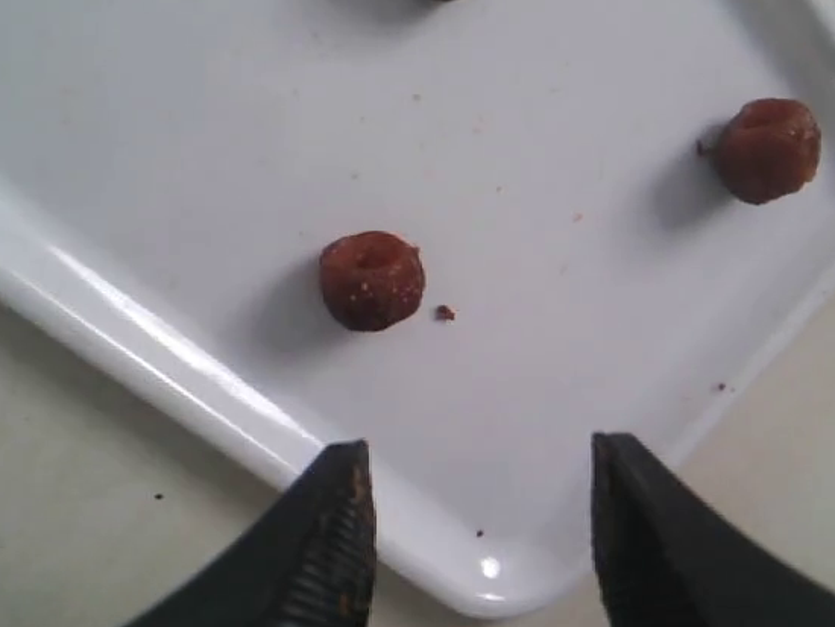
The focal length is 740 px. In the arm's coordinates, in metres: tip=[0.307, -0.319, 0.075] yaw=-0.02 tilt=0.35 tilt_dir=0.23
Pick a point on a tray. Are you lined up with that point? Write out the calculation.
Tray: at (201, 122)
Going straight down, the gripper lands at: (370, 334)
Error right in the picture ≈ -0.036 m
Error up in the picture ≈ 0.053 m
Picture right, in the arm's axes = (cos(yaw), sin(yaw)) = (cos(-0.02), sin(-0.02)) = (1.000, -0.020)
Picture up, in the arm's axes = (-sin(yaw), cos(yaw)) = (0.020, 1.000)
Move = error right × picture right + error up × picture up = -0.036 × (1.000, -0.020) + 0.053 × (0.020, 1.000) = (-0.035, 0.054) m
Goal = tip + move = (0.307, -0.319) + (-0.035, 0.054) = (0.272, -0.265) m
Distance to move = √((-0.035)² + 0.054²) = 0.064 m
Lined up (within 0.02 m)? 0.064 ≥ 0.02, so no
